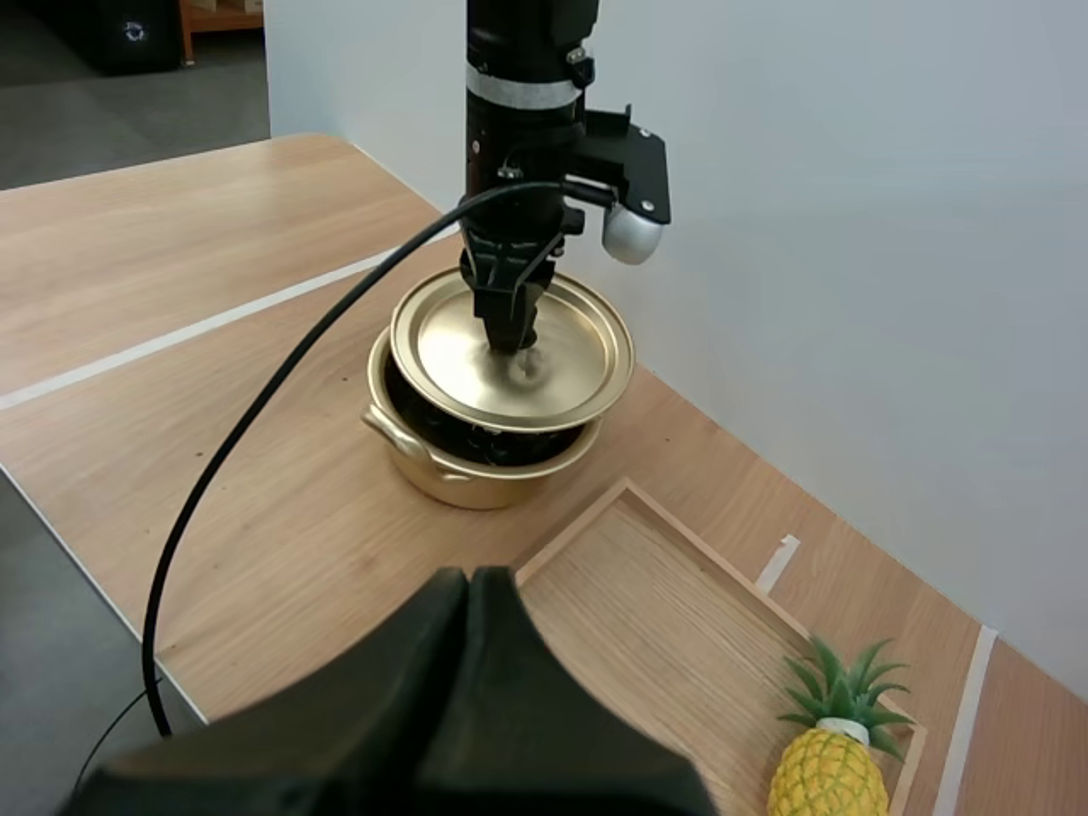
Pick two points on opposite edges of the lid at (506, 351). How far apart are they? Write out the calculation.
Physical span ~ 16.5 cm
Opposite edges: (392, 344), (633, 359)
Span in the image = sqrt((633 - 392)**2 + (359 - 344)**2) = 241 px
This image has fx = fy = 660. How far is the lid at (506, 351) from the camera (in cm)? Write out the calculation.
Depth = focal length * physical span / span in the image = 660 * 16.5 / 241 = 45.2 cm
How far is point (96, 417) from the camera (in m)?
0.432
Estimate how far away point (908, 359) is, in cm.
47.7
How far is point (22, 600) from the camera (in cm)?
100.3
